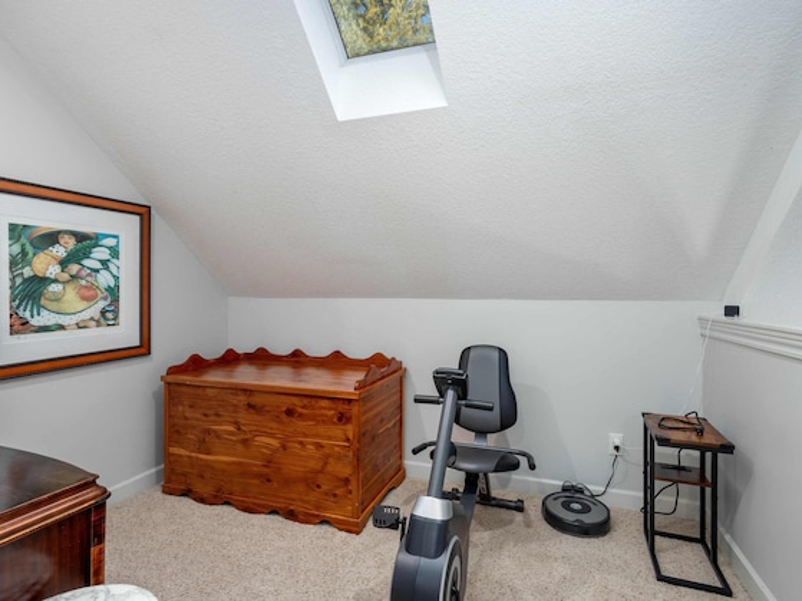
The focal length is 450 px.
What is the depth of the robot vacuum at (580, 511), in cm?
239.3
